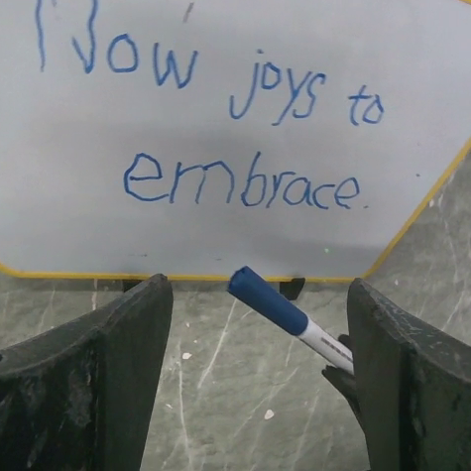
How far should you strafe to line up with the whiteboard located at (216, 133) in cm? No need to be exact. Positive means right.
-3

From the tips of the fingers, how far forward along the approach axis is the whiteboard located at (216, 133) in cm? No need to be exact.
15

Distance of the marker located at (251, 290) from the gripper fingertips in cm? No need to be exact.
1

